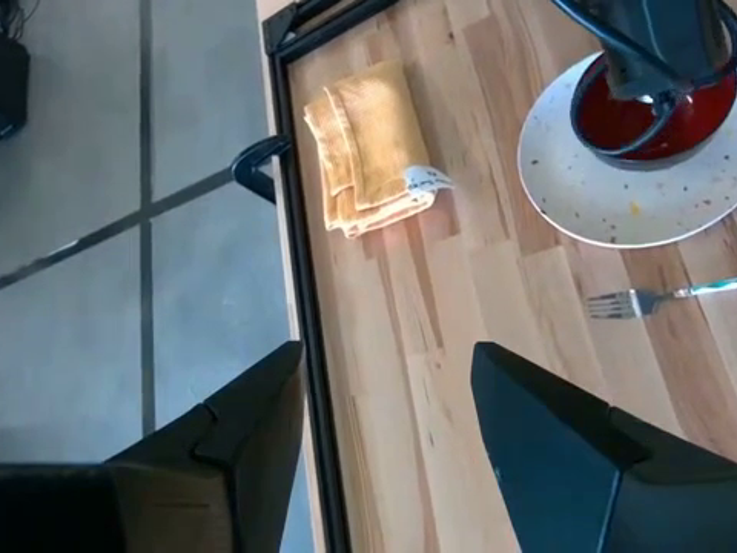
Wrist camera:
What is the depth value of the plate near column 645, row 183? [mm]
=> 455 mm
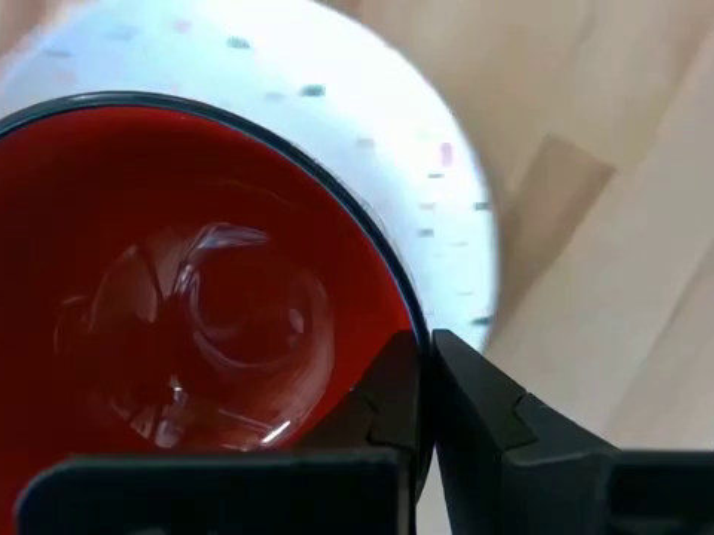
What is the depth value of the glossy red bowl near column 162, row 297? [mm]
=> 145 mm
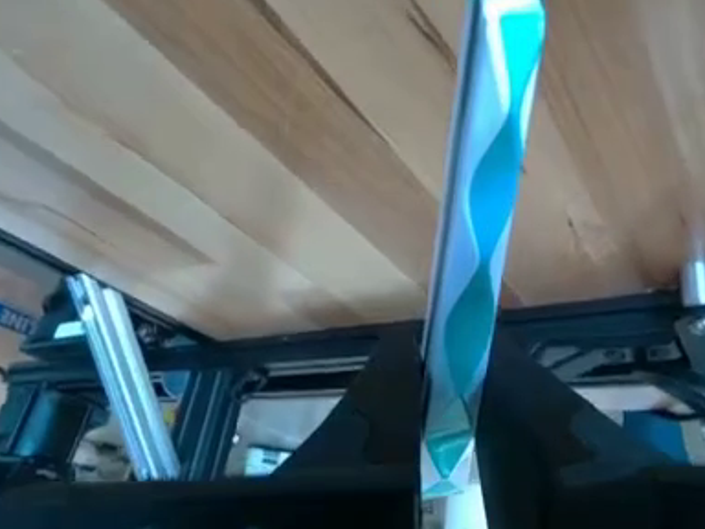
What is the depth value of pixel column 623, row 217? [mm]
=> 221 mm
